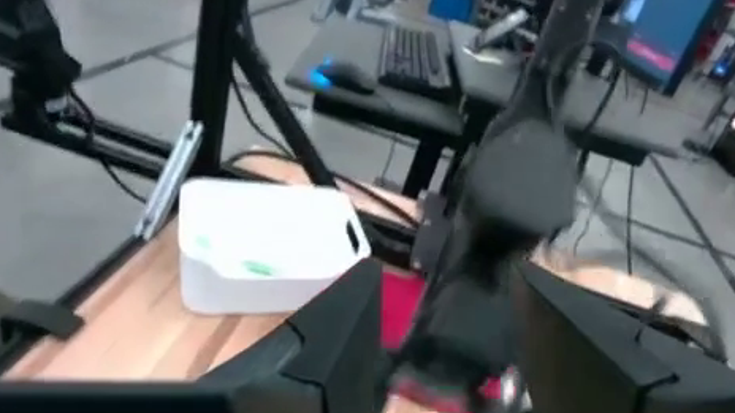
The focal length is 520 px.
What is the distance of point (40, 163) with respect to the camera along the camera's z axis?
6.615 ft

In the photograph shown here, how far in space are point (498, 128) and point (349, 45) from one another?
2.943 feet

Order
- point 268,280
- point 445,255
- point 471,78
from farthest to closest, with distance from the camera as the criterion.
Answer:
point 471,78
point 268,280
point 445,255

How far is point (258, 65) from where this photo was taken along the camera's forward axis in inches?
23.75

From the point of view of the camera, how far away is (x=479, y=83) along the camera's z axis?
101.2 centimetres

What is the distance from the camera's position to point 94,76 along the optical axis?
8.844 ft

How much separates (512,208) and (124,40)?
342.3 cm

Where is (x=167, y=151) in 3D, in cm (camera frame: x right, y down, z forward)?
(-28.2, -7.9, 74.3)

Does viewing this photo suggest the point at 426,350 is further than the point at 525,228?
Yes

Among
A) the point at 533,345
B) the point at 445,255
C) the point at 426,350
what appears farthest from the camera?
the point at 445,255

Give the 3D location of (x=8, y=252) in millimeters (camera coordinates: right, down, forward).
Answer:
(-1090, 139, 1630)

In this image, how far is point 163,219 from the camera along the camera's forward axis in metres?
0.63

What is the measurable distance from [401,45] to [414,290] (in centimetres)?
79.0

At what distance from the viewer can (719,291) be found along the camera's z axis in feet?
8.39

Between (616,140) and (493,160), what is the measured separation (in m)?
0.82

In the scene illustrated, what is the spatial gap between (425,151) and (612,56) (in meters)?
0.41

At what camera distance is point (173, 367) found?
0.48 metres

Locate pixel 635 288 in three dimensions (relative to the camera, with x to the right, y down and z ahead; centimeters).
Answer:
(42.2, 12.9, 78.4)

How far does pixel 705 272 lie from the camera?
8.832ft

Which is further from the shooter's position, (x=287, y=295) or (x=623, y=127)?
(x=623, y=127)

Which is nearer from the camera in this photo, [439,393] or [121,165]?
[439,393]

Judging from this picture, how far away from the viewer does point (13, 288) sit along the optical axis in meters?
1.52

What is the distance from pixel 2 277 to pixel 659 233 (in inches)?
121.90
